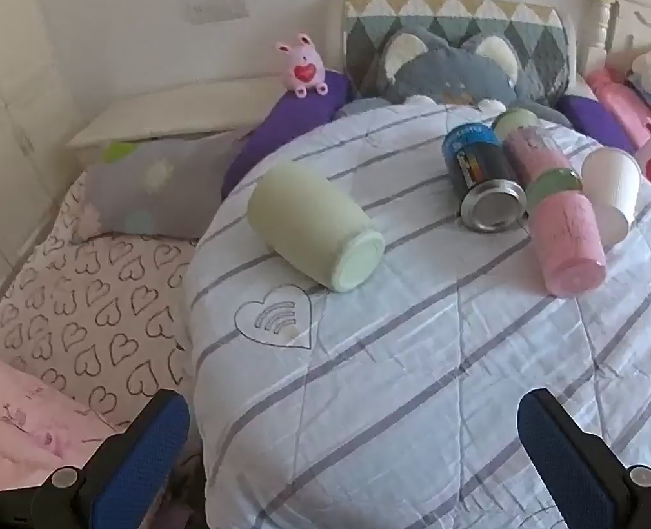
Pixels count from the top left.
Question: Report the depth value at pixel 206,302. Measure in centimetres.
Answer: around 34.0 centimetres

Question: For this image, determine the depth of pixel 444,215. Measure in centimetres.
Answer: around 38.1 centimetres

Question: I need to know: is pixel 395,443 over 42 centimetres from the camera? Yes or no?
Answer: no

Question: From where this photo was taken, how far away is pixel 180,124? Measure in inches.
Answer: around 47.9 inches

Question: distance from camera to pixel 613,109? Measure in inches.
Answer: around 33.1 inches

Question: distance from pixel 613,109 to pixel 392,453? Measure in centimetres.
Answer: around 112.9 centimetres

